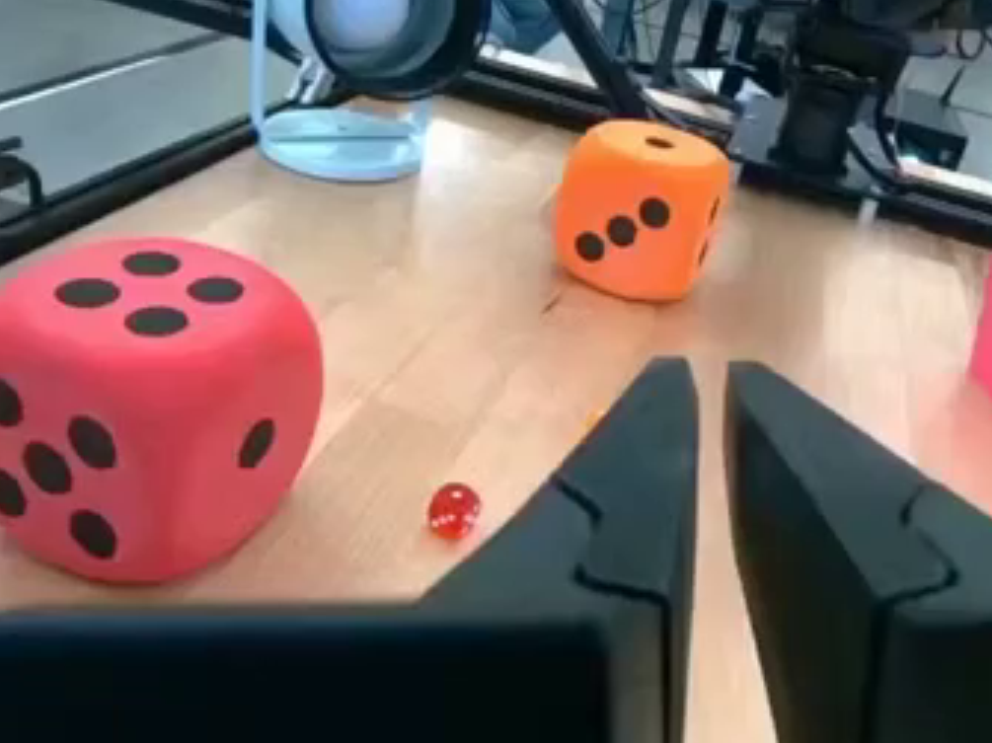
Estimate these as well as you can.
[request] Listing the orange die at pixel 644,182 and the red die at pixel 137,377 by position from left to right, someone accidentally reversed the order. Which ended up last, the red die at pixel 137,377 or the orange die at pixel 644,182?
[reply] The red die
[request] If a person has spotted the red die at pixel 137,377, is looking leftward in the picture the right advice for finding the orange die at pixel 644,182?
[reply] No
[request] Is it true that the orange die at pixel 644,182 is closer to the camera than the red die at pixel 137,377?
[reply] No
